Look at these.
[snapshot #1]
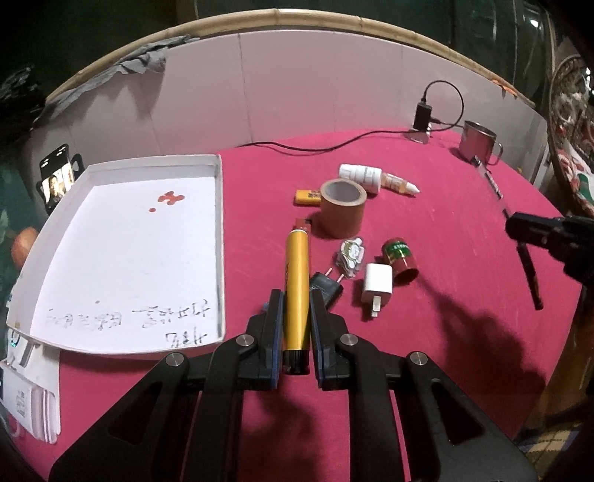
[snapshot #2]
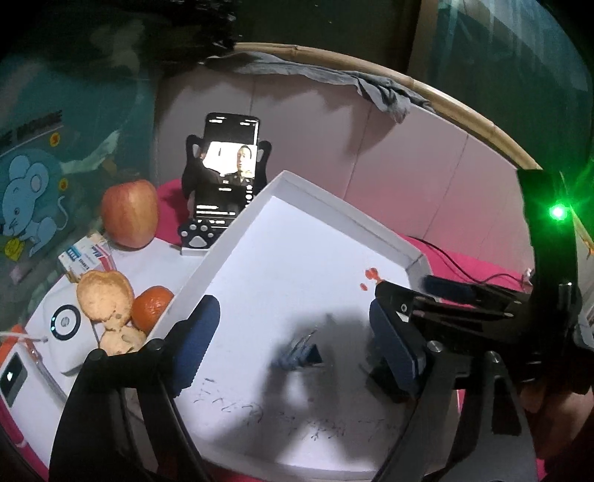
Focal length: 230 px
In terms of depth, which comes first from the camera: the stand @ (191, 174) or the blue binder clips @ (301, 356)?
blue binder clips

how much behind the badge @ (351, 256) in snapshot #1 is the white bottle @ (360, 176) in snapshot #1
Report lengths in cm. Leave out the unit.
7.5

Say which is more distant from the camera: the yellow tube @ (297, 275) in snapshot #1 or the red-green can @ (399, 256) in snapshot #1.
red-green can

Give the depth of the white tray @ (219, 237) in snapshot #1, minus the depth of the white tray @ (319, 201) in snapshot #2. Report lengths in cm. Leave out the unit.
-8.5

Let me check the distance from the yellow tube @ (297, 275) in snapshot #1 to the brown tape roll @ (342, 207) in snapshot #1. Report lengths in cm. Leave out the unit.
13.0

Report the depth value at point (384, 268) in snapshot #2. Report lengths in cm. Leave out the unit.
31.2

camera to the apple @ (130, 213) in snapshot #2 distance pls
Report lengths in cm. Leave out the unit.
20.8

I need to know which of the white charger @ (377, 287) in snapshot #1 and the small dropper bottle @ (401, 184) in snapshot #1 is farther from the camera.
small dropper bottle

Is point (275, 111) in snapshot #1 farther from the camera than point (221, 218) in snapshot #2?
Yes

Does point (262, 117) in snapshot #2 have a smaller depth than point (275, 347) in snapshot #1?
No

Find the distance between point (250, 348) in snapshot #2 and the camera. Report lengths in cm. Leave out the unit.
15.5

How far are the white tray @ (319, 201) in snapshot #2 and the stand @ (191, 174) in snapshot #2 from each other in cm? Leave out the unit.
17.8

